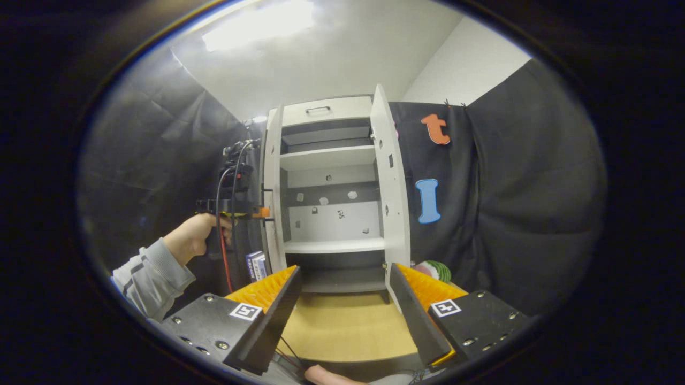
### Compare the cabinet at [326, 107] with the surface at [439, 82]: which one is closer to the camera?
The cabinet at [326, 107] is nearer.

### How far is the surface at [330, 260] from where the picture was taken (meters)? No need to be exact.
0.92 meters from the camera.

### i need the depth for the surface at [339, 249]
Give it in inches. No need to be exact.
Its depth is about 24 inches.

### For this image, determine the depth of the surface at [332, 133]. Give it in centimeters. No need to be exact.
I'd say 82 centimeters.

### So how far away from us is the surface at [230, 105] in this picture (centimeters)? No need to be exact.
Looks like 176 centimeters.

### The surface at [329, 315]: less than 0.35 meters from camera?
no

